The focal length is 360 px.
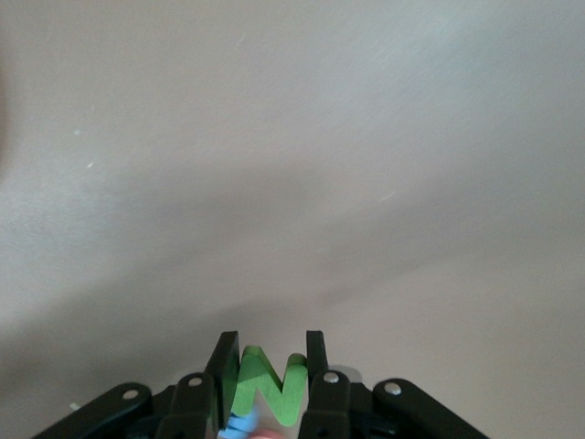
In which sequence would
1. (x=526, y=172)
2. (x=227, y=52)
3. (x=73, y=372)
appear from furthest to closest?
(x=73, y=372) → (x=526, y=172) → (x=227, y=52)

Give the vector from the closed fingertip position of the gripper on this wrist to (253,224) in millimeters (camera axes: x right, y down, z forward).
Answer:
(-15, -57, 61)

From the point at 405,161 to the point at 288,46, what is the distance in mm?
98

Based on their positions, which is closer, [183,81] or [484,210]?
[183,81]

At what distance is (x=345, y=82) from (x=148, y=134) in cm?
12.1

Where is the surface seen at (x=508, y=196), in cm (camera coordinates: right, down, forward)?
(13.8, -1.6, 22.6)

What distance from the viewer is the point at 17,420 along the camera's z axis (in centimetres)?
25.3

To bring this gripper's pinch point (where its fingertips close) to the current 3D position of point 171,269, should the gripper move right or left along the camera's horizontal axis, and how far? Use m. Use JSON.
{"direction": "left", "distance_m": 0.070}

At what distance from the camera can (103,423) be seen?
0.10 m

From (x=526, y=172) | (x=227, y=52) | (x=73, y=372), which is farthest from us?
(x=73, y=372)

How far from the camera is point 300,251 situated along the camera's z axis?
230 millimetres

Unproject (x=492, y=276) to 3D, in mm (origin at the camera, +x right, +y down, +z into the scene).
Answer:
(134, 38, 238)

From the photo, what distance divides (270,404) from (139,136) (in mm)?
165

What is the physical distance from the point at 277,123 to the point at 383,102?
0.212 feet

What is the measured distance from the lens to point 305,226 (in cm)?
22.7

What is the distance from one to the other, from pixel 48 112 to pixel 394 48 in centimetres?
20.6

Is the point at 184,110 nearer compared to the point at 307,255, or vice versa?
the point at 184,110

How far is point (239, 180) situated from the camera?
0.22 m

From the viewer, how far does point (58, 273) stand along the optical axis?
229mm

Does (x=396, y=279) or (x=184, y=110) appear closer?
(x=184, y=110)

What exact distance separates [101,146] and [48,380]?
17.0 centimetres

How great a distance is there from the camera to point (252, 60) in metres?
0.20

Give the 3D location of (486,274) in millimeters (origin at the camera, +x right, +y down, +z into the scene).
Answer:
(130, 36, 238)

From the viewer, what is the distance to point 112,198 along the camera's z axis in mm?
219

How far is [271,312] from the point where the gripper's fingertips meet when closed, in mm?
76

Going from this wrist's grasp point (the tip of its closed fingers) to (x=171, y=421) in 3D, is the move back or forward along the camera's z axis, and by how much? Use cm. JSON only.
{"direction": "back", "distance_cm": 7.4}

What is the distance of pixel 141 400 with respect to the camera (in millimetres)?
105
